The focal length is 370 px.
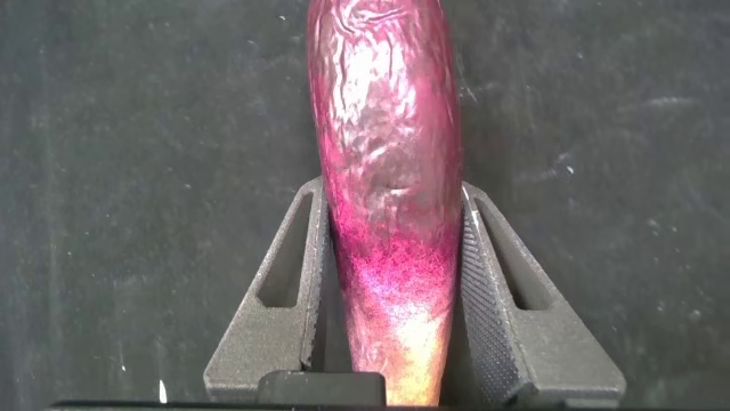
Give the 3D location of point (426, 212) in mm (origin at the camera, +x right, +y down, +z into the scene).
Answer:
(17, 1, 99)

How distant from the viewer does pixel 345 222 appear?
103mm

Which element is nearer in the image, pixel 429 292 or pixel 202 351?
pixel 429 292

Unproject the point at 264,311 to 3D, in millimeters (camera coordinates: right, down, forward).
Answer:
(-21, 22, 80)

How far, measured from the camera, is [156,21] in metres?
0.152

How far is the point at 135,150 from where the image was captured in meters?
0.151

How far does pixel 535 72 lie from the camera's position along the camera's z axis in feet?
0.424

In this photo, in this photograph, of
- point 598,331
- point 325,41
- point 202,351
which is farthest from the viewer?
point 202,351

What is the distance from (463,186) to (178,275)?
0.376 feet

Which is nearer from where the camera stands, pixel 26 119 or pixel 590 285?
pixel 590 285

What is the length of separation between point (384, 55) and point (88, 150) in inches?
5.39

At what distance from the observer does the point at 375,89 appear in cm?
9.3

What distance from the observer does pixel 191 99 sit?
14.9cm

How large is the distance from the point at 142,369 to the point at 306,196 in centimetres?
10.5

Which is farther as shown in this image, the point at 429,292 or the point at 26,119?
the point at 26,119

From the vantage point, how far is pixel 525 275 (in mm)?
90

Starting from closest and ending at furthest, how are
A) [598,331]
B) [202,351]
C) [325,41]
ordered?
[325,41] < [598,331] < [202,351]

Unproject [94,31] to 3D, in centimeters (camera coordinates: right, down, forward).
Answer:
(-11.4, -7.5, 15.5)

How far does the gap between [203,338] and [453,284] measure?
10.0cm

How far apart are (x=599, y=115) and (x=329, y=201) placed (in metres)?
0.097

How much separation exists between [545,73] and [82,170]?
186mm

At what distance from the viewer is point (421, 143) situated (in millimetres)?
95

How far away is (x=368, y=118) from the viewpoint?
0.094 meters
